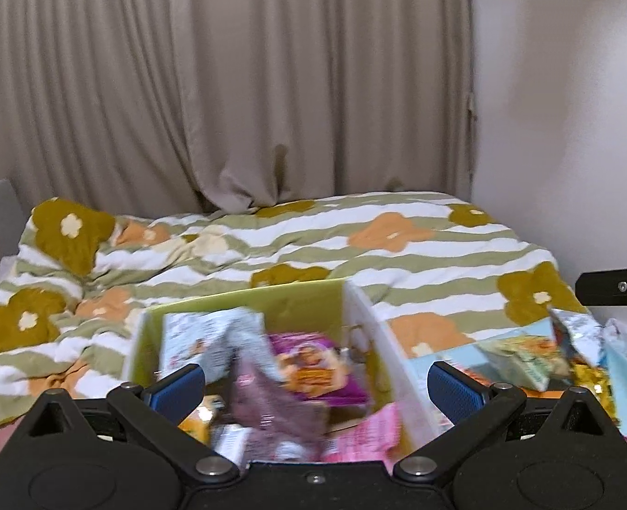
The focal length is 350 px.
| shallower of point (401, 320) and point (192, 38) | point (401, 320) |
| distance camera to point (342, 344) | 43.3 centimeters |
| estimated depth of point (147, 99) | 113.4 centimeters |
| more distant of point (242, 260) / point (187, 390) | point (242, 260) |
| point (216, 88) camera distance | 115.0 centimeters |
| distance between point (242, 260) and point (147, 99) | 75.7 centimeters |
